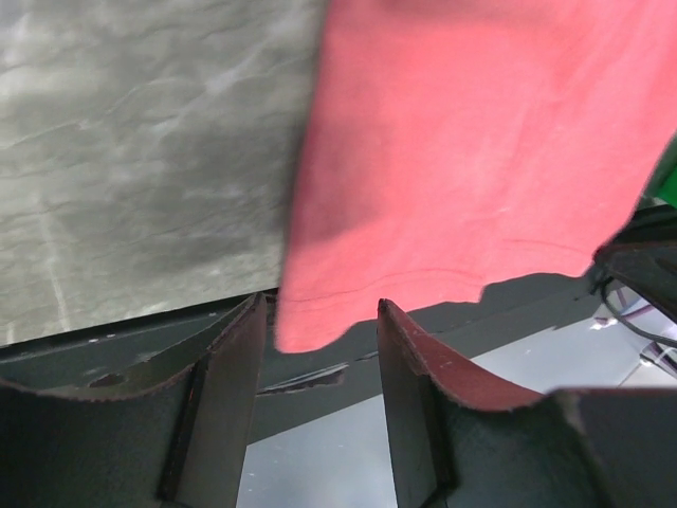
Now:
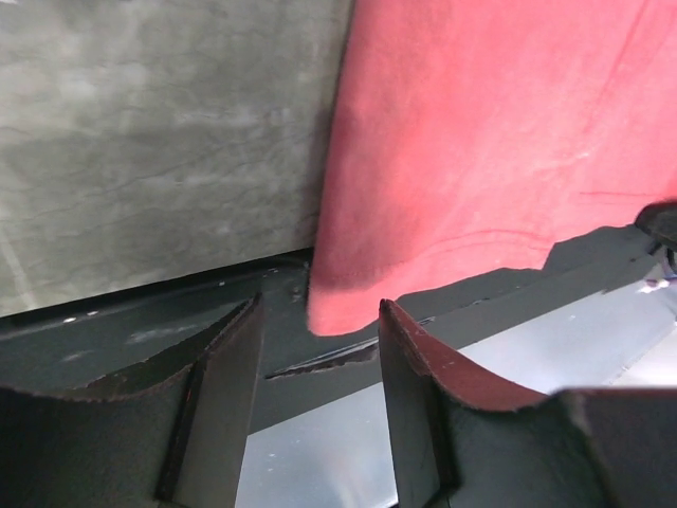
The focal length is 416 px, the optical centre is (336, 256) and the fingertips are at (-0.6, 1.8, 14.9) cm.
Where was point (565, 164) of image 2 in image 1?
[489, 216]
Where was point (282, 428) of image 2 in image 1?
[261, 447]
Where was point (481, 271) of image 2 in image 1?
[427, 304]
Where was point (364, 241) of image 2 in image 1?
[322, 272]
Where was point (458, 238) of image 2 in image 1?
[402, 274]
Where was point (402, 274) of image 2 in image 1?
[356, 302]
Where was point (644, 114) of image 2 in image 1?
[551, 179]
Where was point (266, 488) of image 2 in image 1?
[247, 506]
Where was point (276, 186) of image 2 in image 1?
[256, 240]
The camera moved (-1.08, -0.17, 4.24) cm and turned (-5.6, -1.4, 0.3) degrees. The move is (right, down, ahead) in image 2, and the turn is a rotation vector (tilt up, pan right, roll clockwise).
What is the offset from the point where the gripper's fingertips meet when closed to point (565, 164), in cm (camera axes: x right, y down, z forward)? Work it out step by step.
In image 1: (489, 216)
Lens distortion: small
Without the rotation = (489, 216) rotated by (5.6, 1.4, -0.3) degrees = (503, 173)
Disparity in x = 503 - 565 = -62 px
Pixels from centre = 503 - 336 = 167 px
Depth = (focal length * move right - pixels from centre * move ahead) / disparity = (416 * (-1.08) - 167 * 4.24) / (-62) = (-449.28 - 708.08) / (-62) = -1157.36 / (-62) = 18.7 cm
Right of the camera = (x - centre x) * depth / focal length = (565 - 336) * 18.7 / 416 = 10.3 cm
Down from the camera = (y - centre y) * depth / focal length = (164 - 256) * 18.7 / 416 = -4.1 cm
Offset = (right, down, depth) - fingertips = (10.3, -4.1, 18.7) - (-0.6, 1.8, 14.9) = (10.9, -5.9, 3.8) cm
Between the fingers? no
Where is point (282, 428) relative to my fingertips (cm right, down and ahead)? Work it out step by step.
In image 1: (261, 447)
Lens distortion: small
Without the rotation = (261, 447) rotated by (5.6, 1.4, -0.3) degrees = (275, 399)
Disparity in y = 399 - 428 = -29 px
Pixels from centre = 399 - 256 = 143 px
Depth = (focal length * move down - pixels from centre * move ahead) / disparity = (416 * (-0.17) - 143 * 4.24) / (-29) = (-70.72 - 606.32) / (-29) = -677.04 / (-29) = 23.3 cm
Right of the camera = (x - centre x) * depth / focal length = (282 - 336) * 23.3 / 416 = -3.0 cm
Down from the camera = (y - centre y) * depth / focal length = (428 - 256) * 23.3 / 416 = 9.6 cm
Offset = (right, down, depth) - fingertips = (-3.0, 9.6, 23.3) - (-0.6, 1.8, 14.9) = (-2.4, 7.8, 8.4) cm
Between the fingers? no
